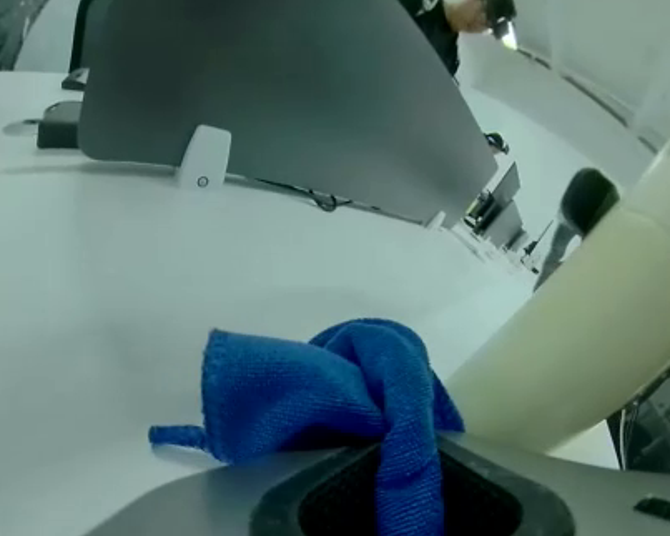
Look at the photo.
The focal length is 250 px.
Depth estimate for the surface at x=511, y=157, please. [cm] Just the number.
Answer:
303.3
In this picture, how far from the camera is the surface at x=318, y=283 (cm)? Just the number.
Answer:
22.1
what is distance of the cloth at x=363, y=411 to the camera
[cm] Just the number.
Answer:
7.4
quick q: the surface at x=406, y=307 under 60 cm from the cam? Yes or no?
Answer:
Yes.
Depth ordering question: the surface at x=339, y=310 in front of the surface at x=285, y=315 relative to the camera? Yes or no?
Answer:
No.
How far off is the surface at x=250, y=148 from whoever took this picture (cm)? Just the number.
Answer:
26.4
Can you tell how far the surface at x=481, y=242 is from the camera (cm)? Just the number.
Answer:
98.0
